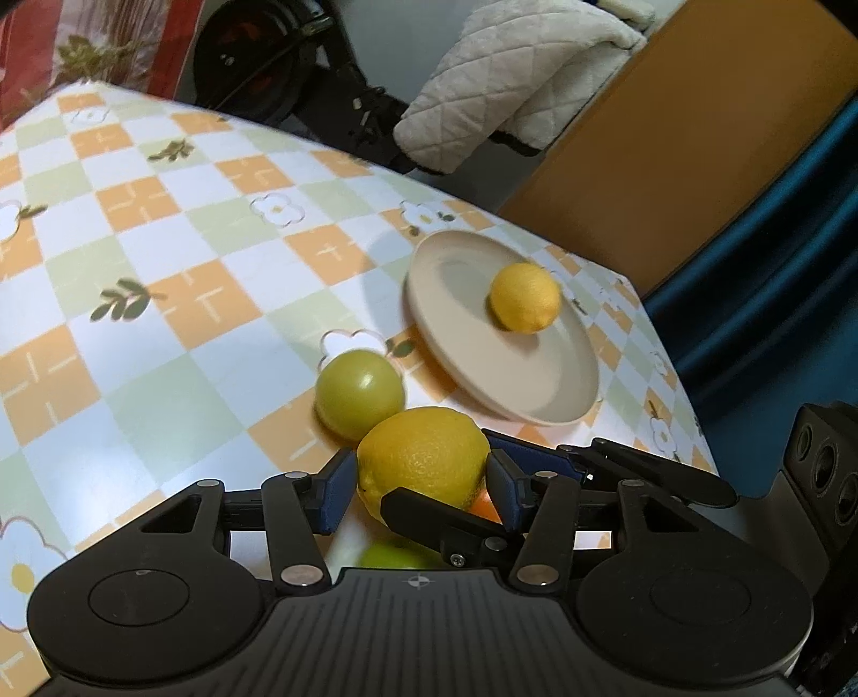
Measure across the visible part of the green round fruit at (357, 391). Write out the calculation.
Real size ≈ 4.6 cm
Edge pixels: (319, 419), (392, 366)
Size in the image = √((392 - 319)² + (419 - 366)²) = 90 px
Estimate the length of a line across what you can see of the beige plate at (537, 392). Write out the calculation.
Real size ≈ 18.9 cm
Edge pixels: (417, 246), (583, 414)
Size in the image = √((583 - 417)² + (414 - 246)²) = 236 px
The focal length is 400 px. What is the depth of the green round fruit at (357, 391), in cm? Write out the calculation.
Distance from the camera = focal length × real size / size in the image = 400 × 4.6 / 90 = 20.4 cm
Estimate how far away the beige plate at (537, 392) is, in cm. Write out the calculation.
Distance from the camera = focal length × real size / size in the image = 400 × 18.9 / 236 = 32.0 cm
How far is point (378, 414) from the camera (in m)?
0.194
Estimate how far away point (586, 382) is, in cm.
33.7
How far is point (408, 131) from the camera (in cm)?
71.4
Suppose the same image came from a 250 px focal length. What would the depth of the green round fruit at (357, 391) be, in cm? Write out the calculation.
Distance from the camera = focal length × real size / size in the image = 250 × 4.6 / 90 = 12.8 cm
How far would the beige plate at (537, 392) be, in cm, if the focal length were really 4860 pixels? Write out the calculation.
Distance from the camera = focal length × real size / size in the image = 4860 × 18.9 / 236 = 389.2 cm
